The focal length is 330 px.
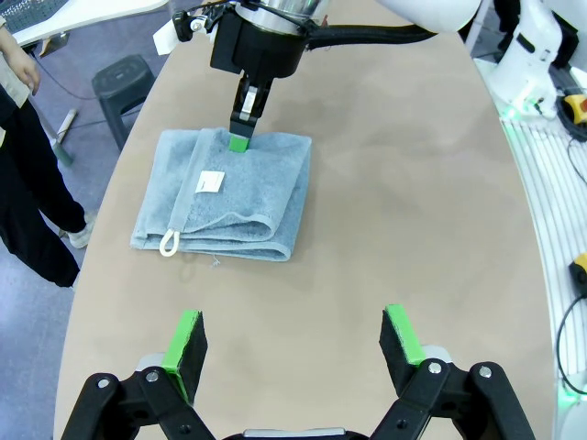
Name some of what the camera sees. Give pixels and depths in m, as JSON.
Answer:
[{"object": "stool", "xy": [125, 79], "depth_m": 1.217}]

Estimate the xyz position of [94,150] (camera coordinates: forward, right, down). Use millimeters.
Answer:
(1617, -1111, -426)

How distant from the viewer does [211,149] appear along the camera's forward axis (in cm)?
42.3

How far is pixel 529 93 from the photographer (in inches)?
24.44

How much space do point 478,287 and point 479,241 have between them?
61mm

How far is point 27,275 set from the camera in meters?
1.263

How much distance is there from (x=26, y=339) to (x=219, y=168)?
1.479 metres

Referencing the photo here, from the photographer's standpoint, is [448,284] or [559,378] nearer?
[448,284]

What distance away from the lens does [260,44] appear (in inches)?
10.69

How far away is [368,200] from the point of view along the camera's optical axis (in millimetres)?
399

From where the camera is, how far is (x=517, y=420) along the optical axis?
0.202 feet

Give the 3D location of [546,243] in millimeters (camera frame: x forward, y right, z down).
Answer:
(521, 501, 34)

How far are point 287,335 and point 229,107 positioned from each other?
0.335m

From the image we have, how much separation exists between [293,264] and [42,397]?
4.795 ft

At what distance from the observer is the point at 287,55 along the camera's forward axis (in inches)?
11.25

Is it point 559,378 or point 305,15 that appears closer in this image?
point 305,15

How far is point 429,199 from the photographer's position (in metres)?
0.401

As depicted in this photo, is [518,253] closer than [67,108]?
Yes
